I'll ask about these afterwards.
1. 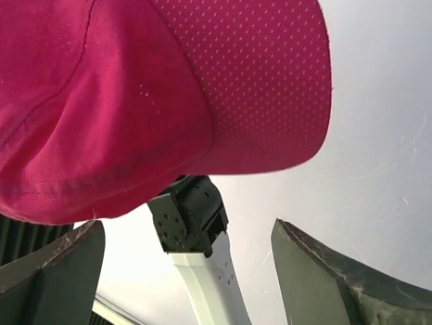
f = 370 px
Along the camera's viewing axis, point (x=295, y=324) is 11.7 cm out.
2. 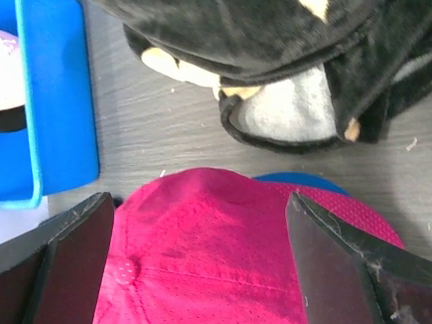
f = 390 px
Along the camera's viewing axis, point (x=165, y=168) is 55.7 cm out.
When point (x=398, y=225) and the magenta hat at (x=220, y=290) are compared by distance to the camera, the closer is the magenta hat at (x=220, y=290).
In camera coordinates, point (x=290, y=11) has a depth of 25.0 cm.
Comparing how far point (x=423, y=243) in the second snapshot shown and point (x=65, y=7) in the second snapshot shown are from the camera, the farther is point (x=65, y=7) in the second snapshot shown.
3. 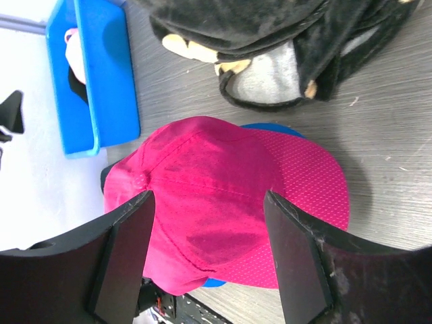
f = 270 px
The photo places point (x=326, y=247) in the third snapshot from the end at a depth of 11.2 cm.
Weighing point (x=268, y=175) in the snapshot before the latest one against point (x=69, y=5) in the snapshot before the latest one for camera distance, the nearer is point (x=268, y=175) in the snapshot before the latest one.
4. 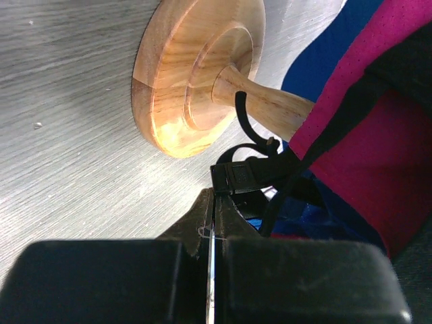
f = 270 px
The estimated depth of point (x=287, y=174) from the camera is 15.6 cm.
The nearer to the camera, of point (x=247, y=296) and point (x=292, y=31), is point (x=247, y=296).
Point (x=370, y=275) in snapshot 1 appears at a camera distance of 9.0 cm.
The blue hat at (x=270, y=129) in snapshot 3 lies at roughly 32.3 cm from the camera.
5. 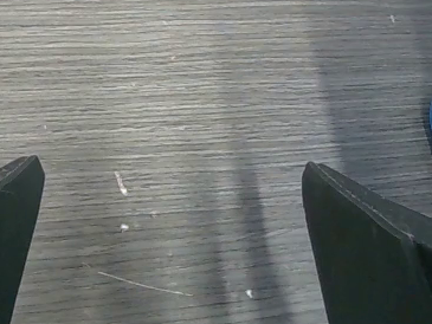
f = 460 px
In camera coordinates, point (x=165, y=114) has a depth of 20.0 cm.
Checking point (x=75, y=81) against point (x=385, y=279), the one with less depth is point (x=385, y=279).
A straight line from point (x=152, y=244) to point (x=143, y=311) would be 2.5 cm long.
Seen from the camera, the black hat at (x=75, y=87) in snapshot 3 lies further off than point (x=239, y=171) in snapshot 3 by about 53.9 cm.
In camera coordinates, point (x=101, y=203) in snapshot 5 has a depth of 18.4 cm.
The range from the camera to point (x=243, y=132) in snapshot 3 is 27.6 cm.
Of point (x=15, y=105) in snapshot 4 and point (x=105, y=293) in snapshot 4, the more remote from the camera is point (x=15, y=105) in snapshot 4.
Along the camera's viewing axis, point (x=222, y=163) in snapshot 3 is 22.6 cm out.
